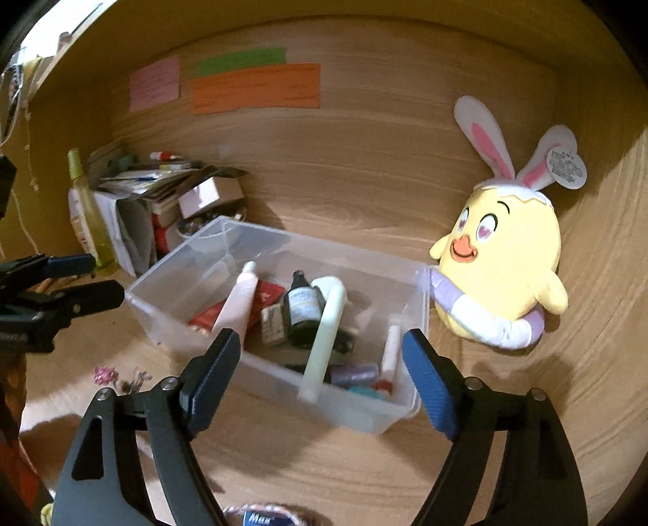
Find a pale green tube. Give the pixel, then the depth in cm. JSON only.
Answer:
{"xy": [324, 344], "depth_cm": 19.6}

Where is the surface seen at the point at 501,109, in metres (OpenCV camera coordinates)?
(0.226, -0.198, 0.200)

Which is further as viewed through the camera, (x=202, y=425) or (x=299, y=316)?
(x=299, y=316)

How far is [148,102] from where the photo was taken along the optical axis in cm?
30.1

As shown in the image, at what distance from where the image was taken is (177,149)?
0.350 m

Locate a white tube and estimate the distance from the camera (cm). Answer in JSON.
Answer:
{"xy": [239, 303], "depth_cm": 24.7}

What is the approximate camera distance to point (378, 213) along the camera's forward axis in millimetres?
339

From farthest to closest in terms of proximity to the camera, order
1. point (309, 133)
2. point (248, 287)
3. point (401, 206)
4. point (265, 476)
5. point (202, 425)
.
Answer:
1. point (401, 206)
2. point (309, 133)
3. point (248, 287)
4. point (265, 476)
5. point (202, 425)

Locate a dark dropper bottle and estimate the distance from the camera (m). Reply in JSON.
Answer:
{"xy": [302, 308], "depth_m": 0.231}

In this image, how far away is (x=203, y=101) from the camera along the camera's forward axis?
0.963 ft

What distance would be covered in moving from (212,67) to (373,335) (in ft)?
1.418

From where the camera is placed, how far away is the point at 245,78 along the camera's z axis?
264 millimetres

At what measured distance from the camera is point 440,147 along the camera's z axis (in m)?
0.261

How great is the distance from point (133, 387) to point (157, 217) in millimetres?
238

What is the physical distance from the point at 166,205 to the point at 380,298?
1.050ft

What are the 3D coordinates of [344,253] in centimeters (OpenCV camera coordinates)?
(2.6, -1.6, 26.6)

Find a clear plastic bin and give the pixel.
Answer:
[367,413]

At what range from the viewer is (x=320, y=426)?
7.09 inches

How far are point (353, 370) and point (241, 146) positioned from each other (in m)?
0.332

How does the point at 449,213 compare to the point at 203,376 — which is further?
the point at 449,213

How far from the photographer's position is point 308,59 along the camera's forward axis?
0.235 m
